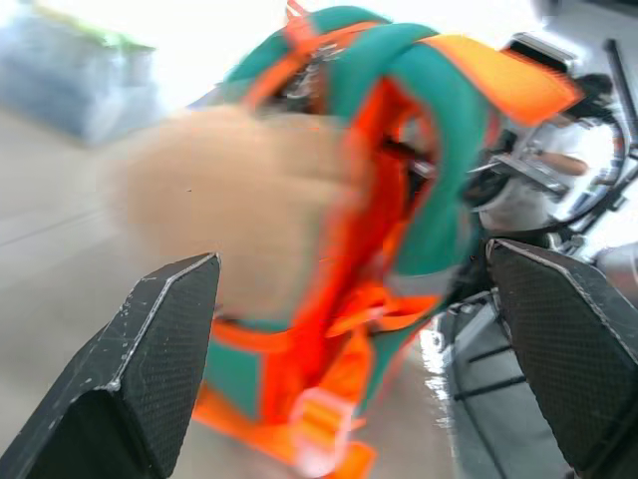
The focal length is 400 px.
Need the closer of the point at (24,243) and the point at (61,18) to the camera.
the point at (24,243)
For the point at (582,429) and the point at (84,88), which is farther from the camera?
the point at (84,88)
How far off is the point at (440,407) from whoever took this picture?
approx. 38.1 cm
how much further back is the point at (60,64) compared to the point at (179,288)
approx. 32.9 cm
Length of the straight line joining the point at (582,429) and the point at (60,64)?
approx. 51.3 cm
